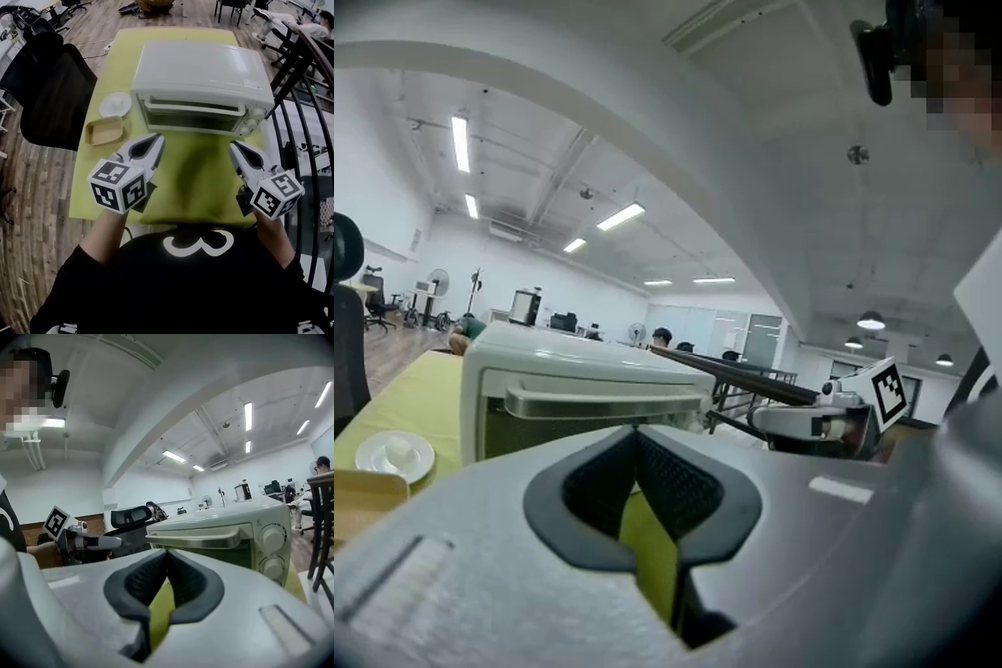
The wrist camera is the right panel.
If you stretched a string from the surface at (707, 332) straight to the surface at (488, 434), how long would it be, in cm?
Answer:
601.2 centimetres
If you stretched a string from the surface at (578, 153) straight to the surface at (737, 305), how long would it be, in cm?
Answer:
541.8 centimetres
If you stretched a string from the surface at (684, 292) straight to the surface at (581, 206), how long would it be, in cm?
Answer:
405.9 centimetres
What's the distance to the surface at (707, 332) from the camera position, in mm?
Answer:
6001 millimetres
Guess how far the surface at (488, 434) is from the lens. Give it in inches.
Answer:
6.3 inches
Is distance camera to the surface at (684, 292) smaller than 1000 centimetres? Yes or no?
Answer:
yes
